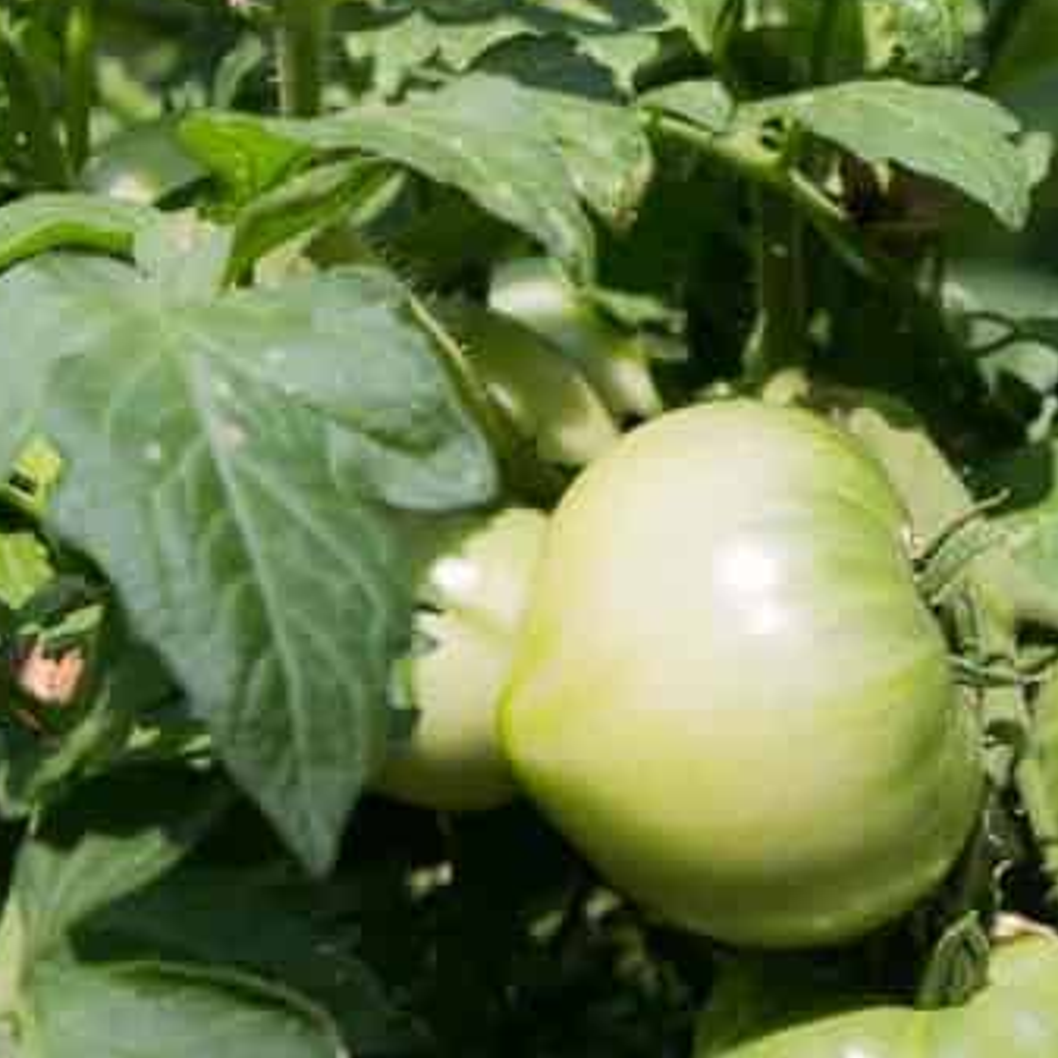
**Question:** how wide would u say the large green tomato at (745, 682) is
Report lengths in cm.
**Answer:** 7.7 cm

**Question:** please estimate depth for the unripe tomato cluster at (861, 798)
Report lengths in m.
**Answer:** 0.807 m

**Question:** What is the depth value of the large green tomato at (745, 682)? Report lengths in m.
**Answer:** 0.799 m

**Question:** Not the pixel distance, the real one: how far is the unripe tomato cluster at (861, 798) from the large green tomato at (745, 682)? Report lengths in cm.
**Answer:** 2.4 cm

